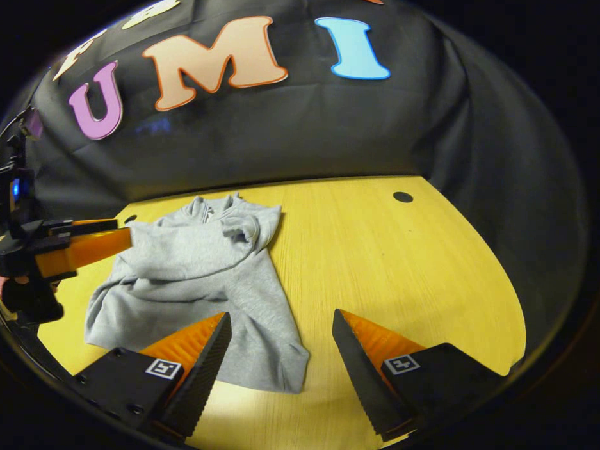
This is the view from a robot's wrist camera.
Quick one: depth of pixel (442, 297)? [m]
0.251
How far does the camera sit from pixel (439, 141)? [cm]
57.1
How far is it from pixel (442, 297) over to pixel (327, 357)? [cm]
20.5
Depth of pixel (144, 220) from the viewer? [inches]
19.8
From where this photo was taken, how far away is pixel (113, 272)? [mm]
297
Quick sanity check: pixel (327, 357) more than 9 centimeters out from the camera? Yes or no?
yes
